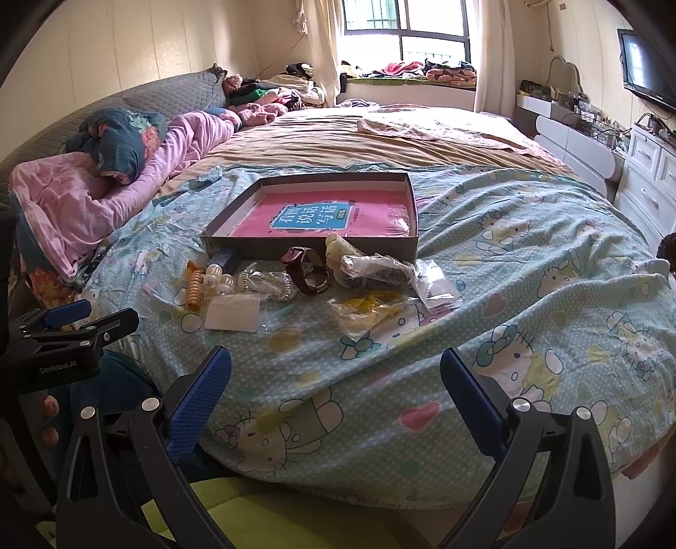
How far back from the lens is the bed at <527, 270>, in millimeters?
245 mm.
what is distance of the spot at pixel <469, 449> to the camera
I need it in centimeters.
The camera is 14.7 cm from the spot at pixel <469, 449>.
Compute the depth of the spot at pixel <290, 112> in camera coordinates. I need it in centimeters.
The spot at pixel <290, 112> sits about 167.4 cm away.
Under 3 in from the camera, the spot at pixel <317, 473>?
no
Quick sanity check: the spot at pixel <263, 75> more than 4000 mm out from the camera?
no
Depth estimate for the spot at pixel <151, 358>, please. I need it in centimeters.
25.5 cm, roughly.
